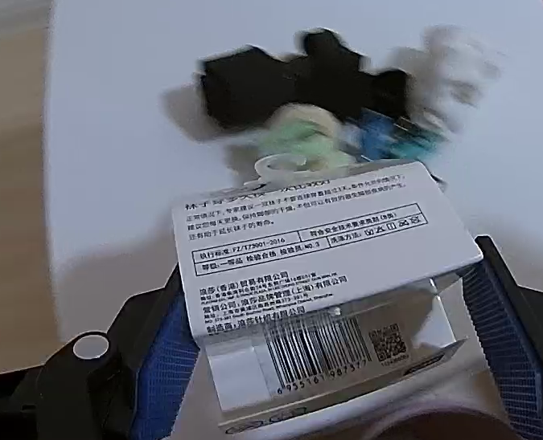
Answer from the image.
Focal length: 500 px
pixel (25,359) distance from lens (centimetres) = 65.2
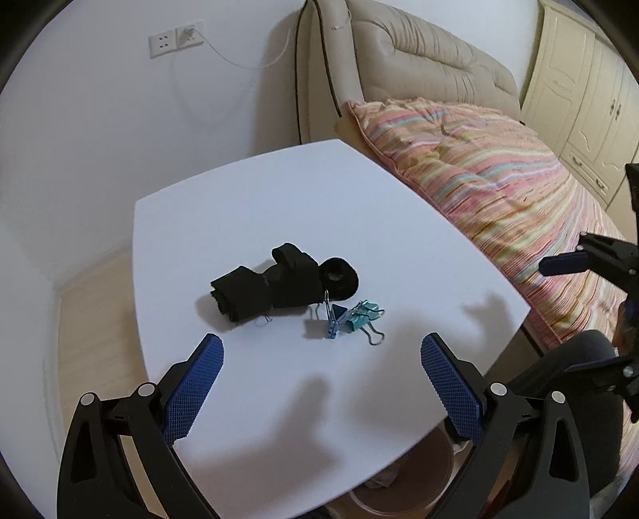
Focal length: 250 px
pixel (334,224) distance from lens (centimetres) = 24.9
